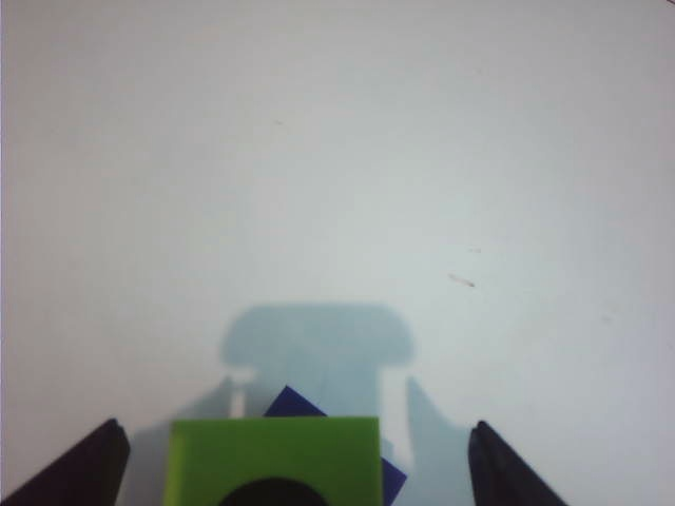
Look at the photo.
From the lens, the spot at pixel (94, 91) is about 0.281 metres away.
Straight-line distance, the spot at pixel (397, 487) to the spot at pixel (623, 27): 0.307 metres.
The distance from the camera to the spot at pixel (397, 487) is 0.160 metres.
